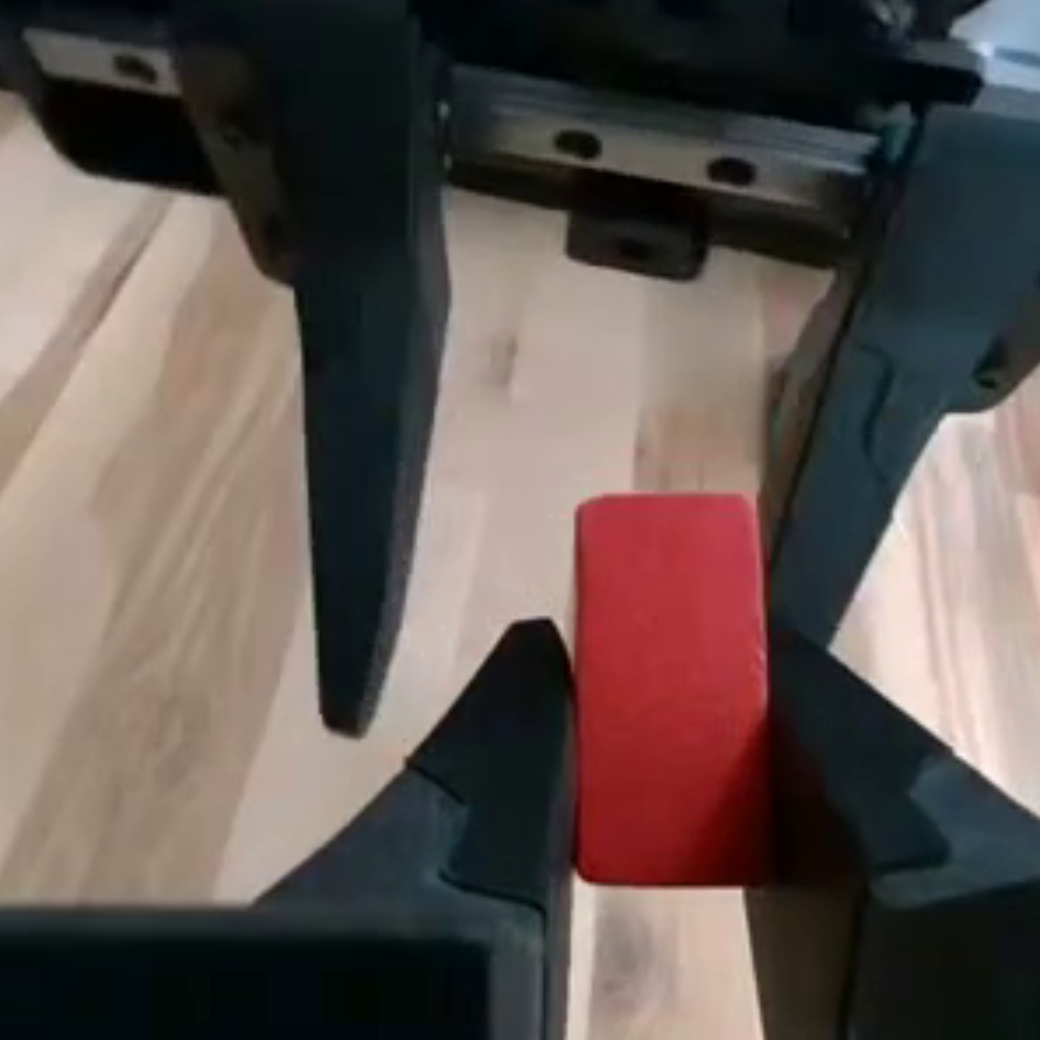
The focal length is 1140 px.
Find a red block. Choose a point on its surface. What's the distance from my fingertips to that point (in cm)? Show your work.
Where the fingertips would meet: pixel (617, 679), depth ≈ 10.9 cm
Red block: pixel (674, 684), depth ≈ 8.6 cm
Ahead = object depth − fingertip depth = 8.6 − 10.9 = -2.3 cm
Right of the fingertips ≈ 0.2 cm
Down from the fingertips ≈ -0.3 cm
Total distance = √(ahead² + right² + down²) = √((-2.3)² + 0.2² + (-0.3)²) = 2.3 cm
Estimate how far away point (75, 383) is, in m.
0.348
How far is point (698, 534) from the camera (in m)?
0.089
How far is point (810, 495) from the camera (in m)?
0.123
